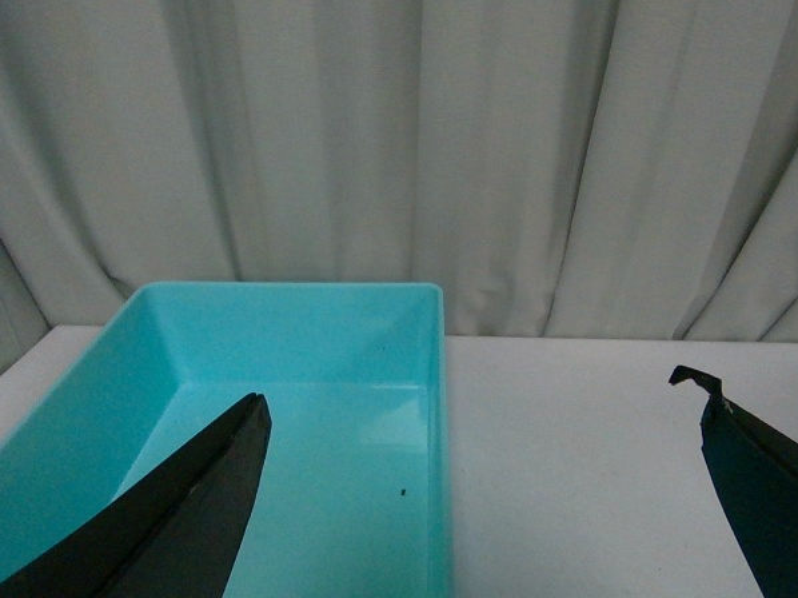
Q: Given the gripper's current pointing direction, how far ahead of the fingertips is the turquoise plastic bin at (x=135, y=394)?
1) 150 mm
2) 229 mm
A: 2) 229 mm
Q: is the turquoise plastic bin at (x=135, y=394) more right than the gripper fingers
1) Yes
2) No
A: 2) No
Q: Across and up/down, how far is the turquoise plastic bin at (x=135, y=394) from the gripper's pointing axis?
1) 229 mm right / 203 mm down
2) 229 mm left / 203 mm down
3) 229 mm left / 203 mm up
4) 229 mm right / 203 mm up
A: 2) 229 mm left / 203 mm down
